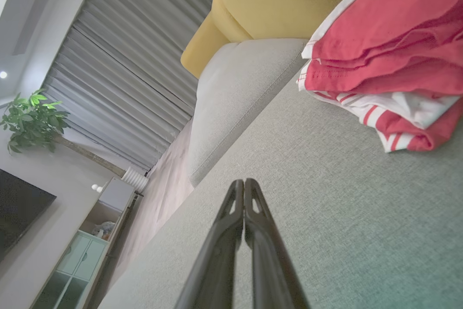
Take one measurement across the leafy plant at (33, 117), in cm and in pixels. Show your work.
Actual size ≈ 67.8 cm
Endpoints: (33, 93), (34, 146)
Apparent size = √((34 − 33)² + (146 − 93)²) = 53 px
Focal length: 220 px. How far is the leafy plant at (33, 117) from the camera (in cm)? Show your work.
Distance = focal length × actual size / apparent size = 220 × 67.8 / 53 = 281.4 cm
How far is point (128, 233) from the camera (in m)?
2.475
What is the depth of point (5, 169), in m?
2.303
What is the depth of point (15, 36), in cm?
243.4
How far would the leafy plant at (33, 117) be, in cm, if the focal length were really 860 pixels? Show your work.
Distance = focal length × actual size / apparent size = 860 × 67.8 / 53 = 1100.2 cm
